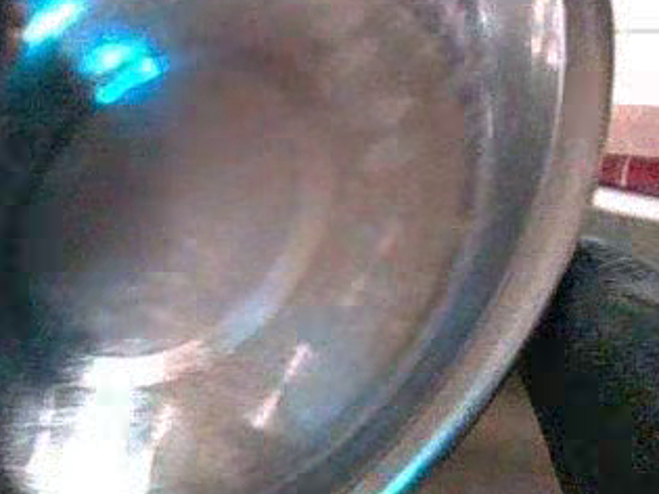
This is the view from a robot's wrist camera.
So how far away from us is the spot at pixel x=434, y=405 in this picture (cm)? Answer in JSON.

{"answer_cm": 9.0}

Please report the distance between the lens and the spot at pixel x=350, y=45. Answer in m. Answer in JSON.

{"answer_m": 0.153}

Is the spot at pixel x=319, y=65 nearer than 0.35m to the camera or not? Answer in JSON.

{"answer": true}

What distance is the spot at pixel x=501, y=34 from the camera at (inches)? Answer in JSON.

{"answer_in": 5.0}

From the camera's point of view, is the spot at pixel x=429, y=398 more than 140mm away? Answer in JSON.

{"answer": false}

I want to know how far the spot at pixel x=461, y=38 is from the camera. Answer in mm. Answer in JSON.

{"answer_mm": 136}

